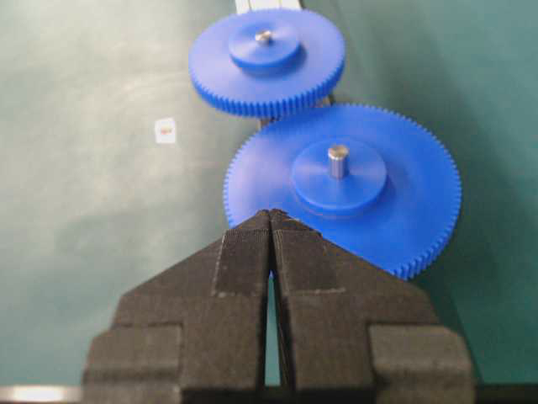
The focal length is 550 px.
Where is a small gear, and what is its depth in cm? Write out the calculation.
Position in the image: (266, 63)
Opposite edges: (188, 63), (343, 63)
Size in the image = 343 − 188 = 155 px
True size ≈ 12.2 cm
Distance from the camera = focal length × true size ÷ size in the image = 550 × 12.2 ÷ 155 = 43.3 cm
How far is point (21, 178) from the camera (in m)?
0.477
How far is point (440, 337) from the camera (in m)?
0.080
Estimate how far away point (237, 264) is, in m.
0.111
